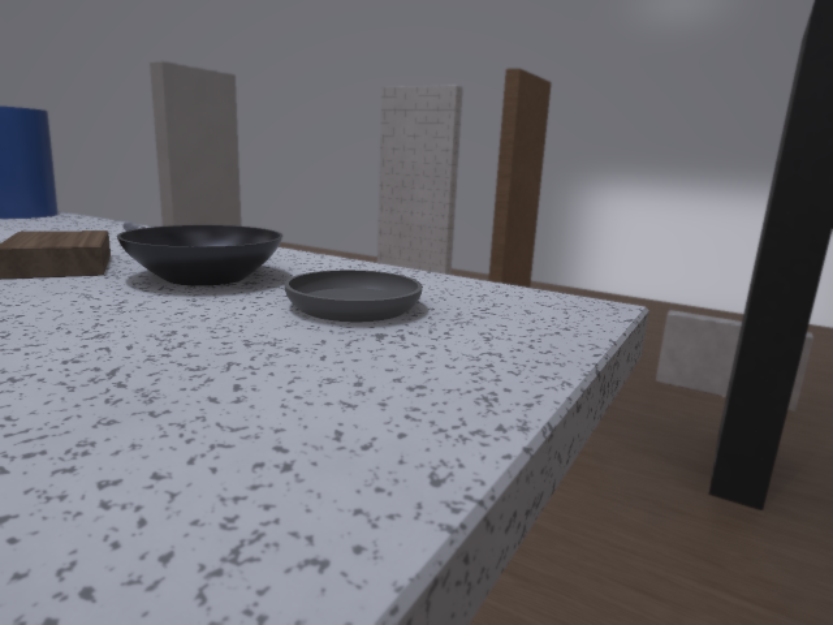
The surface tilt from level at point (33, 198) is 88 degrees.
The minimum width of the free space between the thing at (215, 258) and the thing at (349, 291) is 3 cm.
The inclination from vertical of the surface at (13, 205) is 2 degrees.
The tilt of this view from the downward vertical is 74 degrees.
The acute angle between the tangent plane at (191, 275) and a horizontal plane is 42 degrees.
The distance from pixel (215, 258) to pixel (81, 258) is 9 cm.
